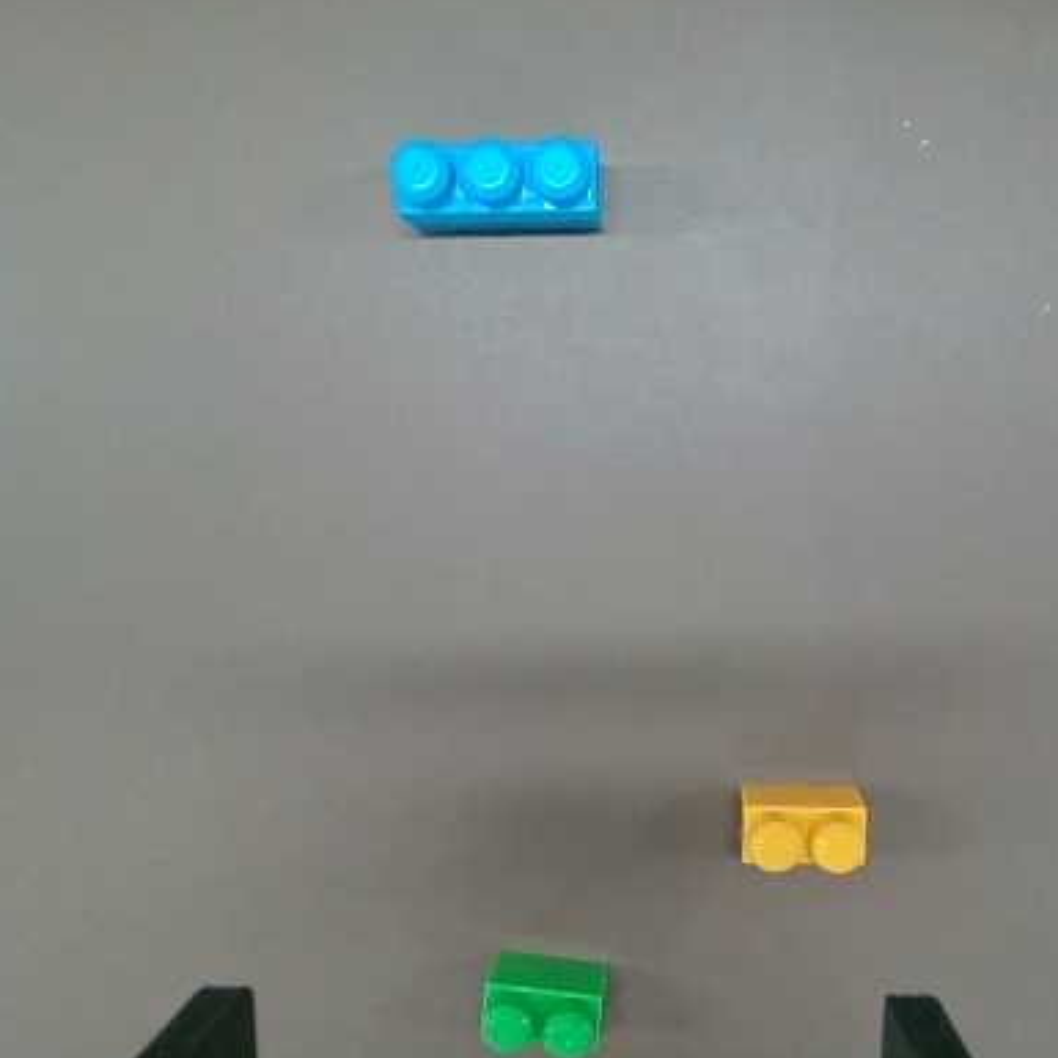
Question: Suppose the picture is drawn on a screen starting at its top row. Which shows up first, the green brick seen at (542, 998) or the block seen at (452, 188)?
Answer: The block.

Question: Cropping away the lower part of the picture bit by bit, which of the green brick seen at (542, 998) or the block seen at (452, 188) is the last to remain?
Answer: The block.

